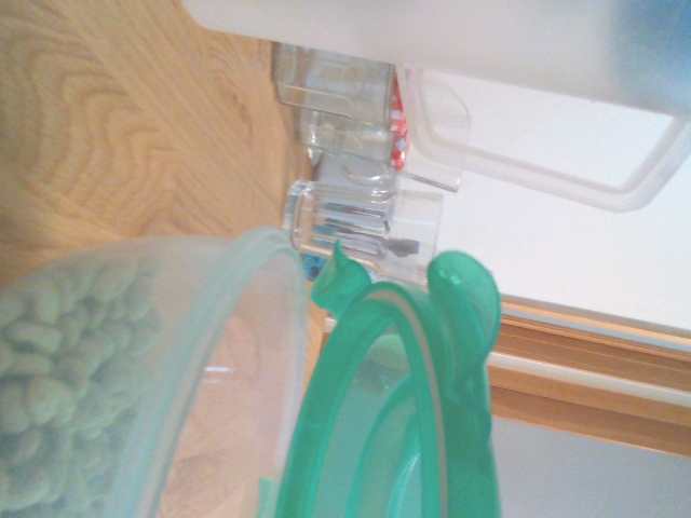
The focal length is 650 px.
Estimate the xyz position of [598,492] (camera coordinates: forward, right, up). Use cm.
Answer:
(278.2, 105.8, -100.9)

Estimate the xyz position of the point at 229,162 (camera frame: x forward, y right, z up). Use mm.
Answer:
(408, -73, 57)

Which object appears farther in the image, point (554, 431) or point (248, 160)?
point (554, 431)

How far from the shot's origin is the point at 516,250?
3.584ft

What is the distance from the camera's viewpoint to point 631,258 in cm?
107.1

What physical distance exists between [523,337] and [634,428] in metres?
0.659

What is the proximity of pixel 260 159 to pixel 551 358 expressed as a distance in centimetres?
266.3

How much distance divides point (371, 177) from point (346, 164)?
3.2cm

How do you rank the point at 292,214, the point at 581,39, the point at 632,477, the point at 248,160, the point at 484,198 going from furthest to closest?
the point at 632,477 > the point at 484,198 > the point at 292,214 > the point at 248,160 > the point at 581,39

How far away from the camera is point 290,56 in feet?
1.536

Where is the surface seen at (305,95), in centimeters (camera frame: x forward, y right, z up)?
(49.4, -3.2, 11.9)

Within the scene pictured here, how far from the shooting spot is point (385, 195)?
586 mm

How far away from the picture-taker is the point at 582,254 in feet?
3.526

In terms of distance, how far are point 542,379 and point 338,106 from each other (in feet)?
9.072

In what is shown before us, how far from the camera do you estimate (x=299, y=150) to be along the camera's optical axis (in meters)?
0.606

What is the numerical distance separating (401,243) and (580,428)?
267.0cm

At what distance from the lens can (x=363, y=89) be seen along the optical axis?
1.597 ft

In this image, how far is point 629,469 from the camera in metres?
2.844

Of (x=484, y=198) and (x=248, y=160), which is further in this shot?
(x=484, y=198)

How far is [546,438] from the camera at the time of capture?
288.5 cm

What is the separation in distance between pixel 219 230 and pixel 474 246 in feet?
2.426

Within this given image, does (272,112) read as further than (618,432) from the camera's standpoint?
No

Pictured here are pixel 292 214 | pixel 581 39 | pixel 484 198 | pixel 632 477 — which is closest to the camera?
pixel 581 39
